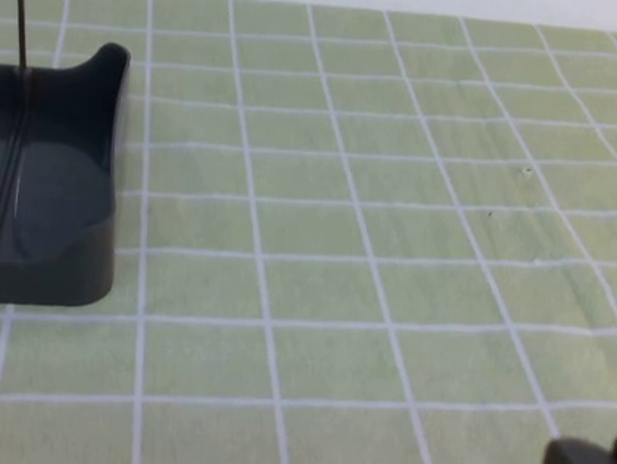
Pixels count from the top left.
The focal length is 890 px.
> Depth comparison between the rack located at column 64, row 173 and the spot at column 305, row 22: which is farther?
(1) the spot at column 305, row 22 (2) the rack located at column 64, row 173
(1)
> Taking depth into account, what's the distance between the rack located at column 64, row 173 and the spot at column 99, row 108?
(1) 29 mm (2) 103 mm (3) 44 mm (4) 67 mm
(3)
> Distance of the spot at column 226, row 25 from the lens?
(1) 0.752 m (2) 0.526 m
(2)
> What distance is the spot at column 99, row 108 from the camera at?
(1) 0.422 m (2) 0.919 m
(1)
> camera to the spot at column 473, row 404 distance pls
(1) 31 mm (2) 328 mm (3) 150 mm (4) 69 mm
(2)
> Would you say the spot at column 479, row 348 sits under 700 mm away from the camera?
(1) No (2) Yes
(2)
